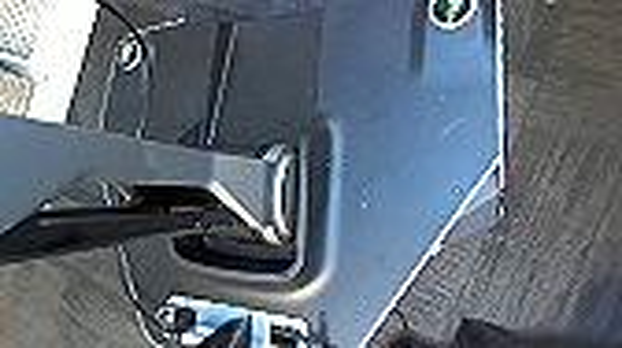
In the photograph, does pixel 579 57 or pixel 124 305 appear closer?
pixel 579 57

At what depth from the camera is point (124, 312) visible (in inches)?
34.35

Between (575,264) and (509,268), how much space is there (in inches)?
3.93

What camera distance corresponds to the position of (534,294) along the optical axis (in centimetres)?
55.5

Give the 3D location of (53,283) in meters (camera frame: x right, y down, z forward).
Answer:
(-0.758, 0.324, 0.978)

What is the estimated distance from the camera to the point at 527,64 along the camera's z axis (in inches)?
22.70

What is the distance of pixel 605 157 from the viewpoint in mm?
531

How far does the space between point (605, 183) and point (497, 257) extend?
207 mm

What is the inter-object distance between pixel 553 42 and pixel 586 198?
0.277m

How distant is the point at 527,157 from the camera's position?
566mm

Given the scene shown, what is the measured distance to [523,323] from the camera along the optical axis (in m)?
0.561

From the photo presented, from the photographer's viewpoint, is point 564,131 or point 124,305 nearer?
point 564,131

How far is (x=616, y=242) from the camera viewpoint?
0.522 metres

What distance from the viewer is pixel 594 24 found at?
54.9cm

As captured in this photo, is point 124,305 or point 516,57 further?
point 124,305

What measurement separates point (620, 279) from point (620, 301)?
0.118 ft

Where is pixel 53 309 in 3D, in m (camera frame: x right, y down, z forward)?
(-0.760, 0.405, 0.981)

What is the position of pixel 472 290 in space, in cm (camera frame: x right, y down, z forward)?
(30.8, 20.6, 58.3)

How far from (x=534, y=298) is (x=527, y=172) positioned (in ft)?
0.716

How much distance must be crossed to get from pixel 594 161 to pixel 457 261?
10.94 inches

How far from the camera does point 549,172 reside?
55.4 centimetres
